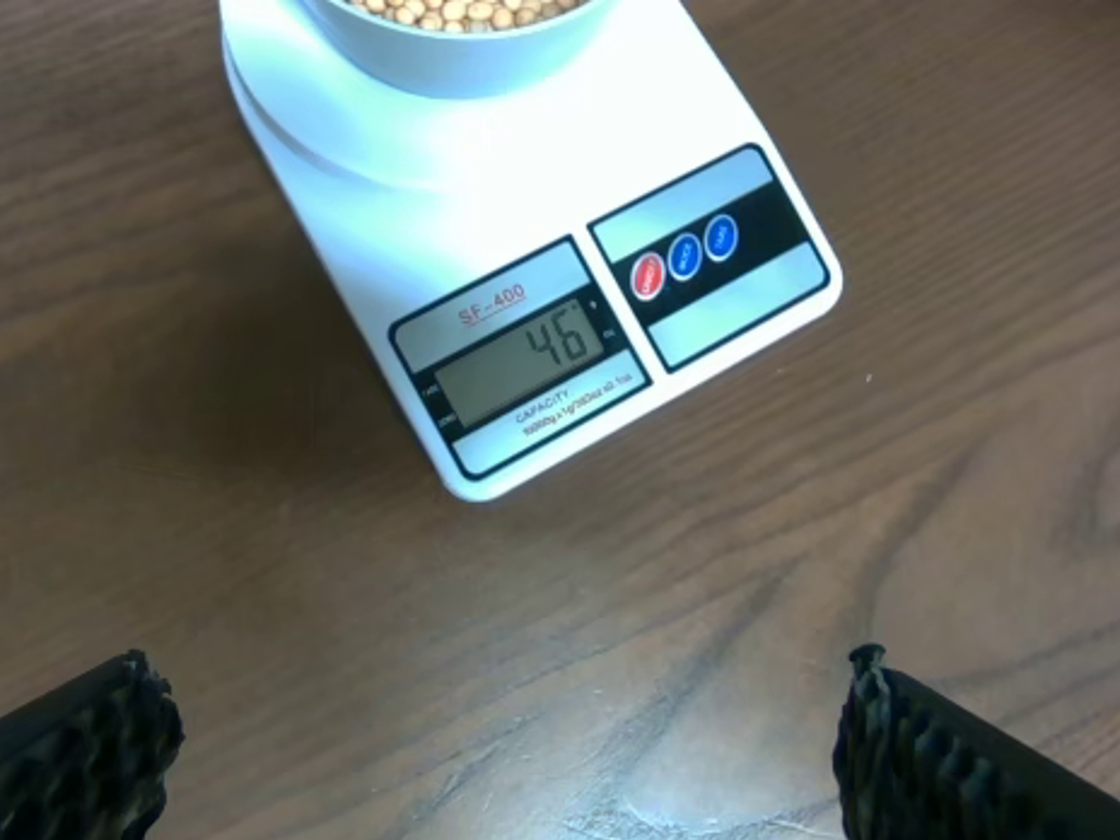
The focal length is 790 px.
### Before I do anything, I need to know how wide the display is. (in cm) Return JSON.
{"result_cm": 2.0}

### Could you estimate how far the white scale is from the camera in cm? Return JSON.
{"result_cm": 25.2}

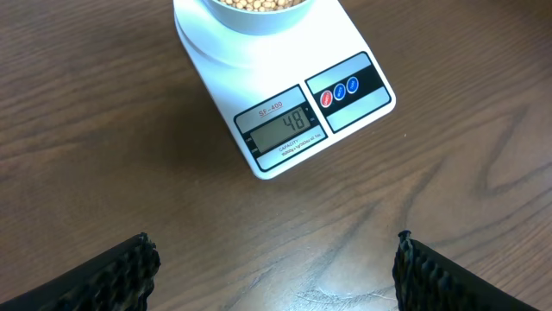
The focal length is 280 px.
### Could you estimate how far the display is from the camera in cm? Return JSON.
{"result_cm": 24.8}

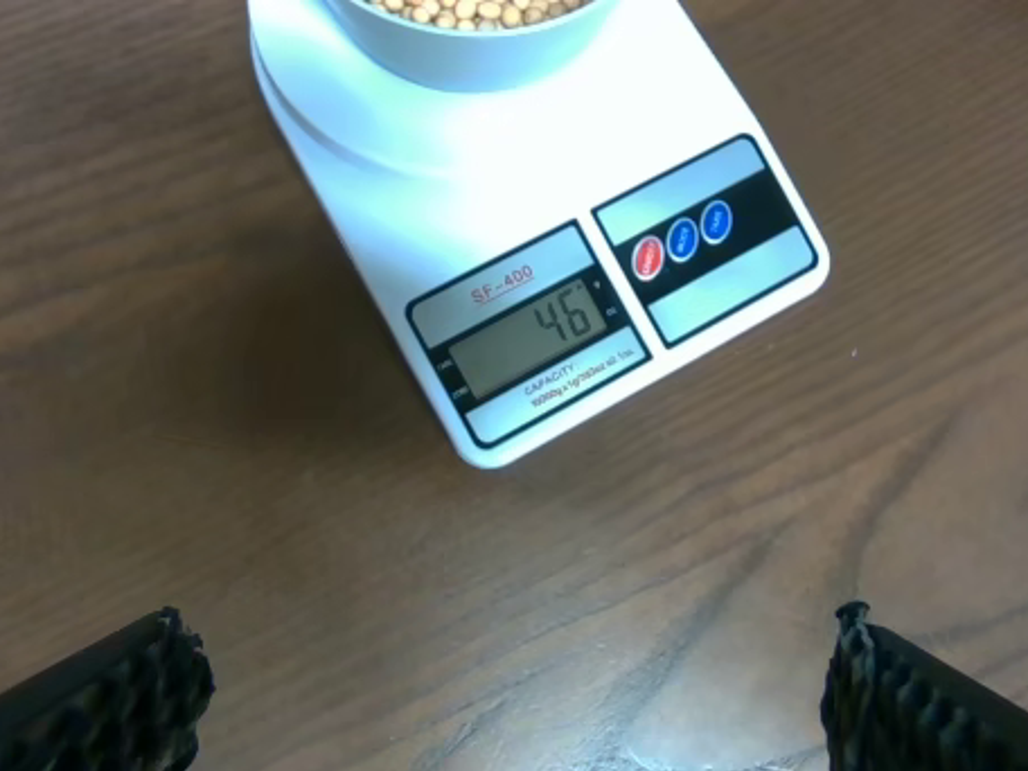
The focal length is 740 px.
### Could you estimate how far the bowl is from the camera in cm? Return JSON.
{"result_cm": 20.7}

